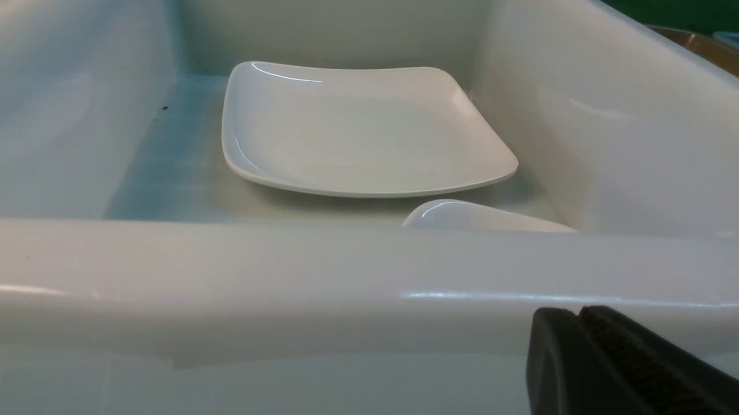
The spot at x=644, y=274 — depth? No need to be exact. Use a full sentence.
The depth of the spot at x=644, y=274 is 13 cm.
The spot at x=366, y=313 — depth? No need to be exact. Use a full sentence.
The depth of the spot at x=366, y=313 is 12 cm.
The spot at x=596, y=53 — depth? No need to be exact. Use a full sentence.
The depth of the spot at x=596, y=53 is 38 cm.
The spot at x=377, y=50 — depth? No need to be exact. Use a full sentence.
The depth of the spot at x=377, y=50 is 58 cm.
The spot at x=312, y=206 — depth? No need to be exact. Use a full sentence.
The depth of the spot at x=312, y=206 is 39 cm.
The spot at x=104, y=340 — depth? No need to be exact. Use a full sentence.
The depth of the spot at x=104, y=340 is 11 cm.
